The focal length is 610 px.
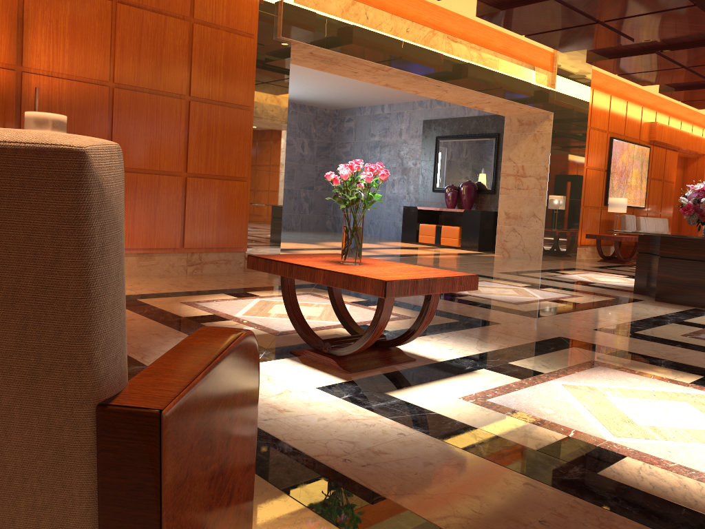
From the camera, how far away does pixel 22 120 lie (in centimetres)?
535

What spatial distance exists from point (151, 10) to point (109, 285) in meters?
5.90

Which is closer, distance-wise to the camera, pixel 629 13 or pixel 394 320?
pixel 394 320

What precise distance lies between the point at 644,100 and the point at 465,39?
6698 millimetres

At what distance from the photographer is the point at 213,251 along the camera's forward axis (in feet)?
22.2

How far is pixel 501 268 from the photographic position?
9.35 metres

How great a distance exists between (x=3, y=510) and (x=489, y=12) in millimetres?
7587

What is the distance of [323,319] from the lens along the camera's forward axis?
15.0 ft

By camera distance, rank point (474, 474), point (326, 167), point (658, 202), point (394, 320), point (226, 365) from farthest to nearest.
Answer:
point (326, 167)
point (658, 202)
point (394, 320)
point (474, 474)
point (226, 365)

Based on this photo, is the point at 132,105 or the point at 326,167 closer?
the point at 132,105

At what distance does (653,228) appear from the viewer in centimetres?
1404

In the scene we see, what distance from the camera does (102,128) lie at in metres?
5.82

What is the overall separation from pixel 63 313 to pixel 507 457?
70.6 inches

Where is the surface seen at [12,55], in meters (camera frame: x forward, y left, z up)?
(5.25, 2.93, 1.59)

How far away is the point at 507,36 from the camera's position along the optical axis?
10159mm

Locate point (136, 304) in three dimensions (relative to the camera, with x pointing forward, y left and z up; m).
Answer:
(4.73, 1.67, -0.50)

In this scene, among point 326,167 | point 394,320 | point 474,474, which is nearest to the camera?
point 474,474

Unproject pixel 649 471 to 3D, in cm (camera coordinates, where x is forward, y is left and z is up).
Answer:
(216, -105, -82)

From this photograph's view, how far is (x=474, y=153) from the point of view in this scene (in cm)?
1376

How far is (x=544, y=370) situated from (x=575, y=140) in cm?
940

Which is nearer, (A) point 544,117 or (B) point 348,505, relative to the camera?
(B) point 348,505

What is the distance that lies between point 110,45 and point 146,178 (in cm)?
129

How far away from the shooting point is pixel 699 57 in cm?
888
